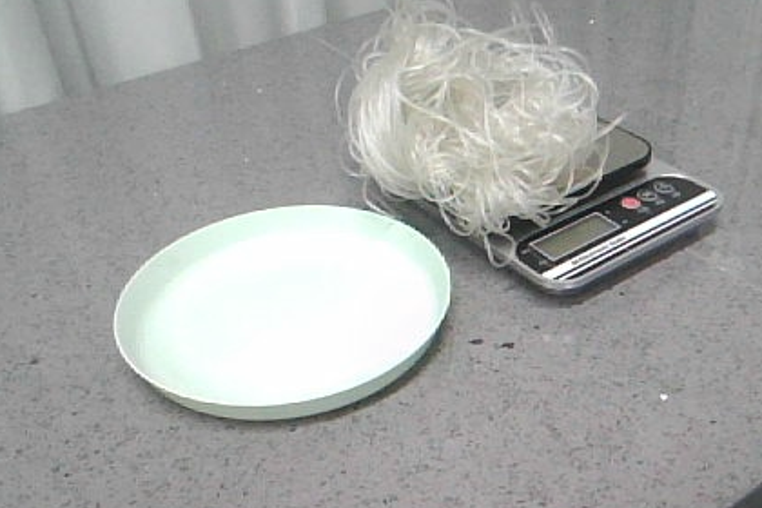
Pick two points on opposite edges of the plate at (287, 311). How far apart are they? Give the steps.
Real span ≈ 17.8 cm
Opposite edges: (114, 326), (449, 300)
Span in pixels = √((449 - 114)² + (326 - 300)²) = 336 px
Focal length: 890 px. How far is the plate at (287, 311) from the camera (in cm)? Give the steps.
Distance = focal length · real span / span in pixels = 890 · 17.8 / 336 = 47.1 cm
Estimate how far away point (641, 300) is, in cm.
50.7
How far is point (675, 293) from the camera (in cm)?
51.0
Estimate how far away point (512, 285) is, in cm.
52.2
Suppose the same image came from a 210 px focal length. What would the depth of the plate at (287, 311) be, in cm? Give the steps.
Distance = focal length · real span / span in pixels = 210 · 17.8 / 336 = 11.1 cm
